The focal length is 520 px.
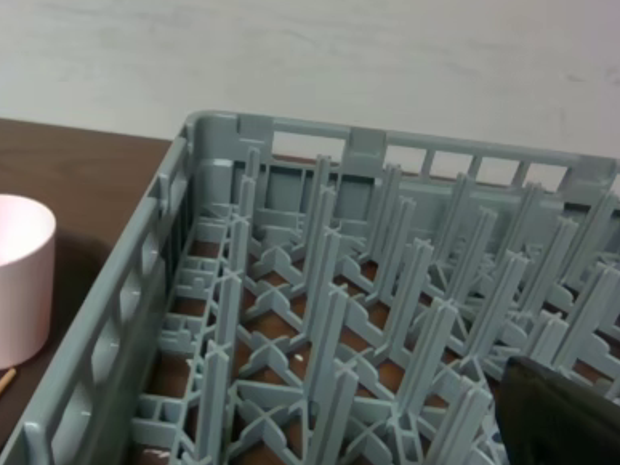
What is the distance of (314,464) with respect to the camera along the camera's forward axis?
248mm

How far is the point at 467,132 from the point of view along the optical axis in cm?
60.6

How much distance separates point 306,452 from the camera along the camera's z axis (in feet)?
0.881

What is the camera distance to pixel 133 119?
0.604 metres

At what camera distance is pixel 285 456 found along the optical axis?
10.40 inches

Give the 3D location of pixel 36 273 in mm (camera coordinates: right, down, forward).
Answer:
(-148, 22, 263)

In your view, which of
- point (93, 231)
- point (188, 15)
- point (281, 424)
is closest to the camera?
point (281, 424)

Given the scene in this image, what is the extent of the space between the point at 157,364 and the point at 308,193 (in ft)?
0.670

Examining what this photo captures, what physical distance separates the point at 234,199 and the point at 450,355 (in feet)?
0.700

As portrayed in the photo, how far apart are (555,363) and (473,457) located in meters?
0.108

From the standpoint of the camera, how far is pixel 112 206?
0.464m

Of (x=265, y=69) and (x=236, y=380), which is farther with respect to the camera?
(x=265, y=69)

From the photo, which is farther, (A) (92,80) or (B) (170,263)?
(A) (92,80)

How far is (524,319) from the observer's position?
38.8 centimetres

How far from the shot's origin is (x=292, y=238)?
44.7 cm

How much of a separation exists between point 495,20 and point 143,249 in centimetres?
44.2

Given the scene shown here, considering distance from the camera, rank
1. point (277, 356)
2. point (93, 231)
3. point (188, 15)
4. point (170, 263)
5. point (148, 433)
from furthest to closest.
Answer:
point (188, 15) → point (93, 231) → point (170, 263) → point (277, 356) → point (148, 433)

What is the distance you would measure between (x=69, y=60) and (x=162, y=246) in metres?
0.381

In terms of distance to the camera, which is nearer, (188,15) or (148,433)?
(148,433)

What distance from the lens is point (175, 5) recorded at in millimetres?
539

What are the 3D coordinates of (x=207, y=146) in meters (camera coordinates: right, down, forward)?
(-0.087, -0.072, 0.430)

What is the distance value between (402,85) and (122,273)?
1.424 feet

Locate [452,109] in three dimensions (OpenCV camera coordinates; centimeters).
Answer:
(15.4, -13.5, 59.3)
